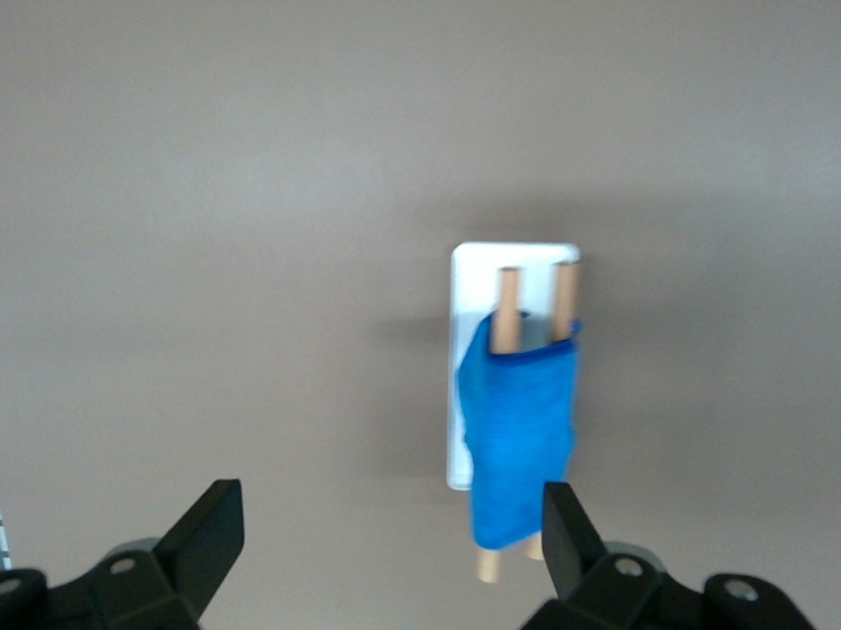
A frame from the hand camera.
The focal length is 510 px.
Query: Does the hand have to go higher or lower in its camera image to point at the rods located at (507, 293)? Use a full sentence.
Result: For the jaws to point directly at the rods located at (507, 293), the camera frame direction is up.
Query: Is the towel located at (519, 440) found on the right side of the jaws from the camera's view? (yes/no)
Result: Yes.
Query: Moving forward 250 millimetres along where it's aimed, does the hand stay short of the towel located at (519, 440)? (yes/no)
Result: No.
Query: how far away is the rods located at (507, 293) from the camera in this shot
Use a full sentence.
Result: The distance from the camera to the rods located at (507, 293) is 326 millimetres.
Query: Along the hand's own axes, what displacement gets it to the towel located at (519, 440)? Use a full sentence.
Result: The fingertips will meet the towel located at (519, 440) after a gripper-frame move of 77 millimetres right, 39 millimetres down and 191 millimetres forward.
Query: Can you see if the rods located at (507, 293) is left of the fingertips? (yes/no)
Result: No.
